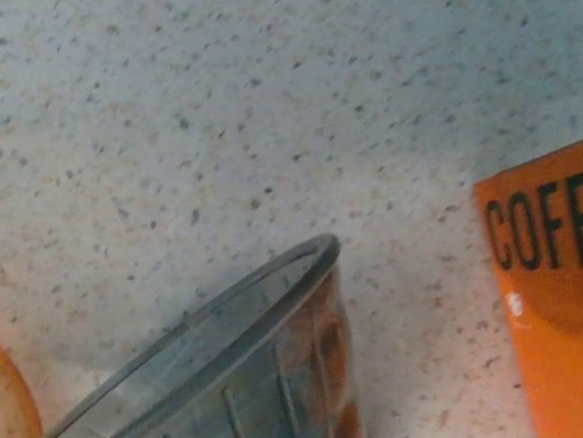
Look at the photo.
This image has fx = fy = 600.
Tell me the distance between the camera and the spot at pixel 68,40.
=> About 8.0 in.
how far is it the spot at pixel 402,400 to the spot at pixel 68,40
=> About 6.6 in.
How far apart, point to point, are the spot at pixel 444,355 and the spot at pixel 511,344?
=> About 0.9 in.
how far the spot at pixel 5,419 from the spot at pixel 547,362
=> About 6.7 in.
